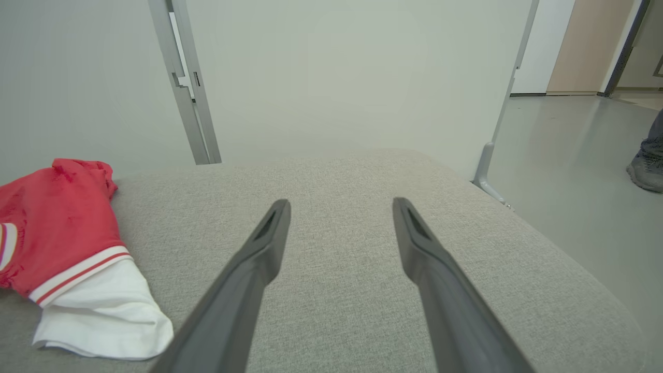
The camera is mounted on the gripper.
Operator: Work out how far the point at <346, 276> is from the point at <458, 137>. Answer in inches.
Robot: 33.0 inches
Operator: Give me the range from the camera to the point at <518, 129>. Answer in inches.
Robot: 93.5 inches
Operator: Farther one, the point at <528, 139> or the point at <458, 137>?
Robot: the point at <528, 139>
